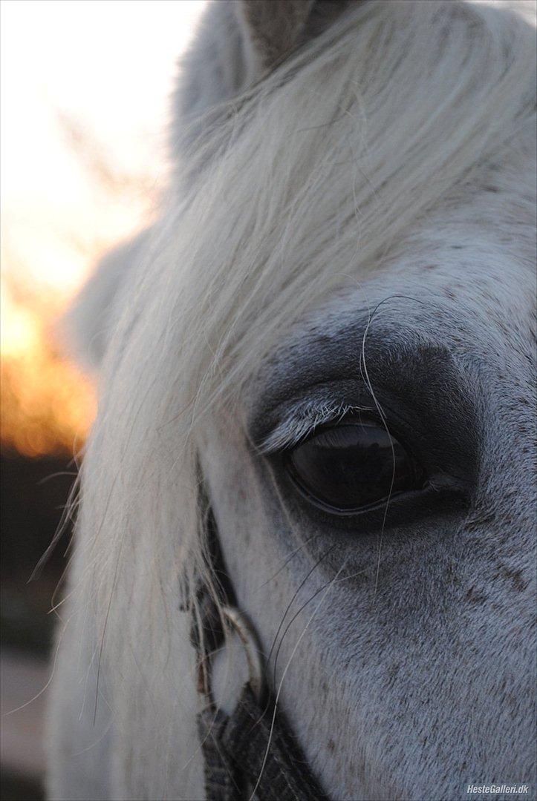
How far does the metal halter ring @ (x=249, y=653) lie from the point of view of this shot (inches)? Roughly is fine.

Somewhere near 12 inches.

